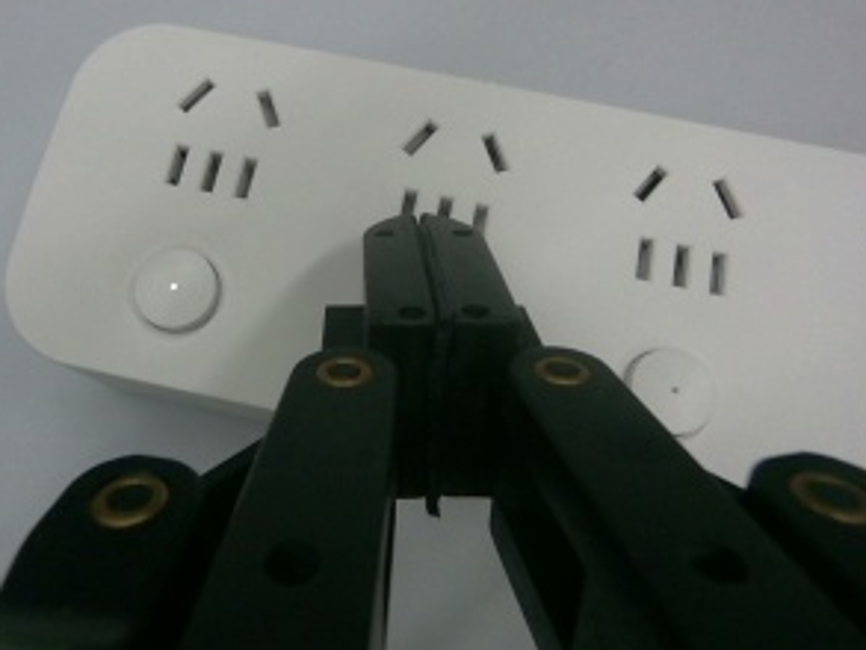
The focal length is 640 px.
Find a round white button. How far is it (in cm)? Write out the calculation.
Pixel: (175, 282)
Opposite edges: (134, 291), (217, 291)
Size in the image = 217 − 134 = 83 px
True size ≈ 1.4 cm
Depth = focal length × true size ÷ size in the image = 640 × 1.4 ÷ 83 = 10.8 cm
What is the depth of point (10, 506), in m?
0.131
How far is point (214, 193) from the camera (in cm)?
11.4
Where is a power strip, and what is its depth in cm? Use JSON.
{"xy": [761, 267], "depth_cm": 11.1}
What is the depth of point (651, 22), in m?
0.158
